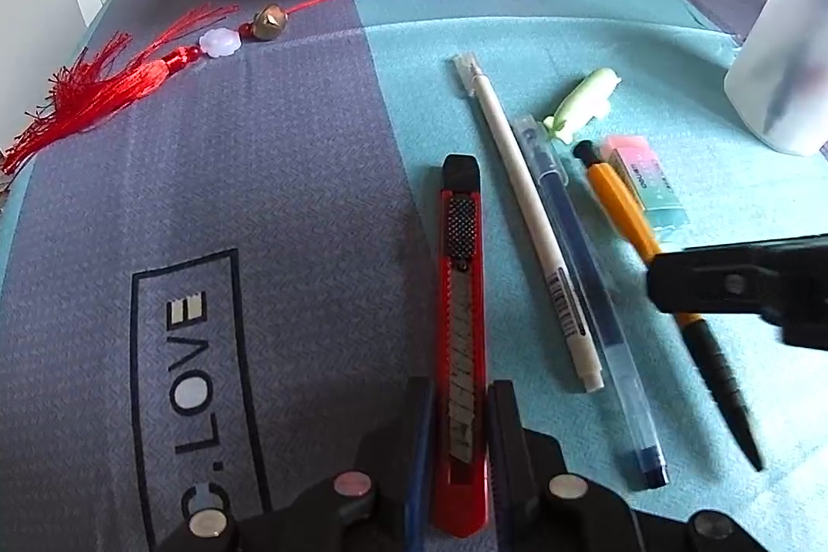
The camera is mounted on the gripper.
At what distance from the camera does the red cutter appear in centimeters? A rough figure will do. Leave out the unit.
11
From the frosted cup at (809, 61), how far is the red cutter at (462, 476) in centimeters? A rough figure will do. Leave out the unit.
24
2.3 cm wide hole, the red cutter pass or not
yes
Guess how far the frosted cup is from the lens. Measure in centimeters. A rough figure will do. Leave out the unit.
17
